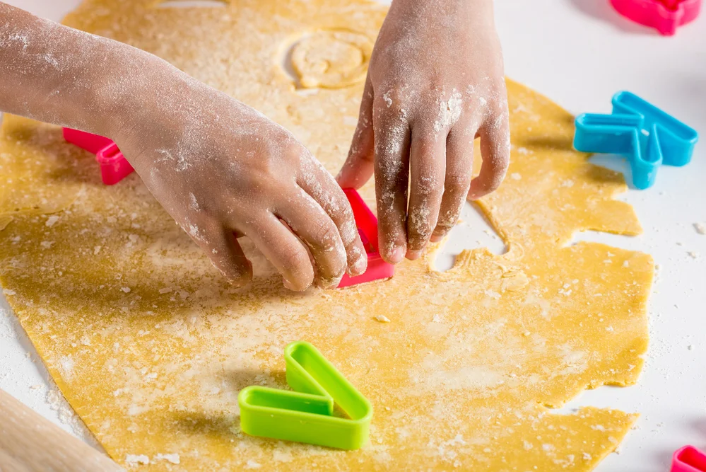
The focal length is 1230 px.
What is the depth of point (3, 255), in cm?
51.7
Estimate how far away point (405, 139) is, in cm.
48.0
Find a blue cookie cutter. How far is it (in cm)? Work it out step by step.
Location: (637, 136)
Edge pixels: (577, 122), (692, 149)
Size in pixels = sqrt((692 - 577)^2 + (149 - 122)^2) = 118 px
Actual size: about 5.5 cm
Depth = focal length * actual size / size in pixels = 1230 * 5.5 / 118 = 57.3 cm
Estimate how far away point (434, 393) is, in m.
0.465
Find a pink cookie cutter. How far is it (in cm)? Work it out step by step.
Location: (367, 243)
Edge pixels: (357, 192), (372, 281)
Size in pixels = sqrt((372 - 357)^2 + (281 - 192)^2) = 90 px
Actual size: about 3.7 cm
Depth = focal length * actual size / size in pixels = 1230 * 3.7 / 90 = 50.6 cm
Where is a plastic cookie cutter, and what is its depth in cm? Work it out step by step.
Location: (308, 405)
Edge pixels: (239, 395), (372, 413)
Size in pixels = sqrt((372 - 239)^2 + (413 - 395)^2) = 134 px
Actual size: about 4.9 cm
Depth = focal length * actual size / size in pixels = 1230 * 4.9 / 134 = 45.0 cm
